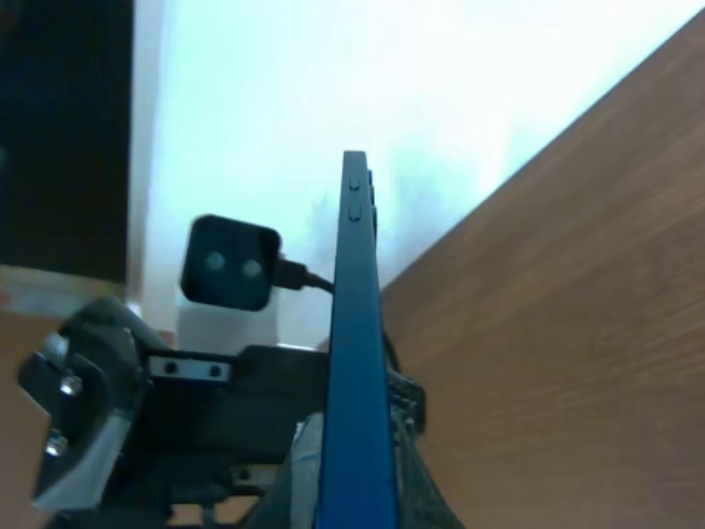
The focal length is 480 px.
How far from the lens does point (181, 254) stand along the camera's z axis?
2.323 feet

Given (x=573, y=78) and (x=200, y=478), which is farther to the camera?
(x=573, y=78)

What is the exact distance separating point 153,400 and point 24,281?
132.9 centimetres

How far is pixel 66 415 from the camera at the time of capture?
0.585ft

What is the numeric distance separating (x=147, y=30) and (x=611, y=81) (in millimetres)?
391

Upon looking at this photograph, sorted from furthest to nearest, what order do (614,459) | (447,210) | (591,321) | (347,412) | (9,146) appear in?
(9,146), (447,210), (591,321), (614,459), (347,412)

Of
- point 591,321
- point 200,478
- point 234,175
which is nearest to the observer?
point 200,478

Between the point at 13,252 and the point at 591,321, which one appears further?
the point at 13,252

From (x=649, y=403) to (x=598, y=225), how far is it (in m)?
0.15

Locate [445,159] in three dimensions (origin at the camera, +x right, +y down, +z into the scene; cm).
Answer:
(10.0, -11.2, 50.6)

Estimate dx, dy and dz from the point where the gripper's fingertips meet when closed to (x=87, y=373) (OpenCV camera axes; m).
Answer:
(-0.100, 0.006, 0.082)

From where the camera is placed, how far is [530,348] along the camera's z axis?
1.430 feet

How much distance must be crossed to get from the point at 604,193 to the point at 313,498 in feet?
1.33

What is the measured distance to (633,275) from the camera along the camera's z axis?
0.35 m

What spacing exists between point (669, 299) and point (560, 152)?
0.607 feet

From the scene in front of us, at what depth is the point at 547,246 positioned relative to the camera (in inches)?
17.45

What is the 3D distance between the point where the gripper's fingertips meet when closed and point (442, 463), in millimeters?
481

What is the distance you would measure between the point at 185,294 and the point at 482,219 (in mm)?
398

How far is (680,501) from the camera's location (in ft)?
0.95

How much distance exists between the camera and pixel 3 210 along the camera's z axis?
1.18 meters

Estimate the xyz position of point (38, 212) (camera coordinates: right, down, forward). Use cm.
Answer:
(-78.0, -13.0, 120.0)

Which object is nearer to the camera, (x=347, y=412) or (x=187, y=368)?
(x=347, y=412)

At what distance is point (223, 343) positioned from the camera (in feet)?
0.82

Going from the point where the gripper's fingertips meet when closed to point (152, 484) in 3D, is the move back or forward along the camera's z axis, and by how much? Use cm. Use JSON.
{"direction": "forward", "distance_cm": 10.0}

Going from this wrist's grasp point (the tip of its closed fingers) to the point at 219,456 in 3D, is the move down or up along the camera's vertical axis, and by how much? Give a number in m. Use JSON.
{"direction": "down", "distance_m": 0.050}

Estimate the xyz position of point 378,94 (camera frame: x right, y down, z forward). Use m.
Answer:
(0.024, -0.154, 0.432)

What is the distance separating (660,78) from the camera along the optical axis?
36.2 centimetres
